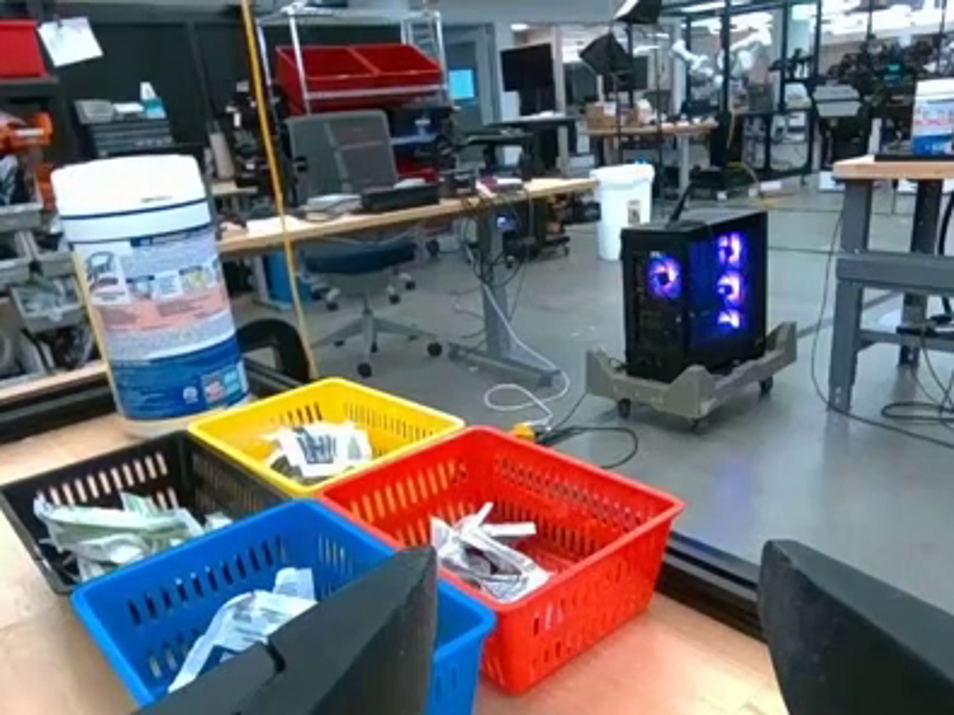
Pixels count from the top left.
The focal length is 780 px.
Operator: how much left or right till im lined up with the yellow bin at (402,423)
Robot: 3.5 inches left.
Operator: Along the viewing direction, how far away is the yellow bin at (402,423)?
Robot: Roughly 20.4 inches.
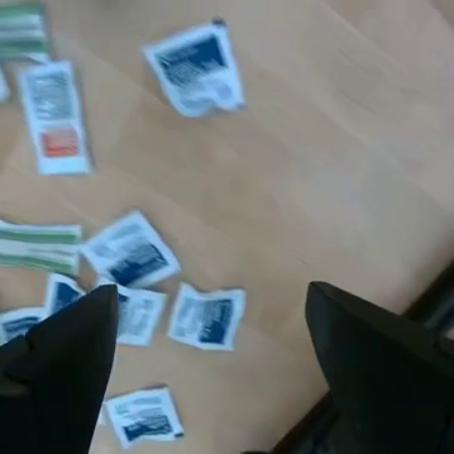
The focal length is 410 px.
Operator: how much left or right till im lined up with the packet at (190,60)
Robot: 0.1 inches left.
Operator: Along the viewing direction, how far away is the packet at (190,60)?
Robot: Roughly 9.2 inches.
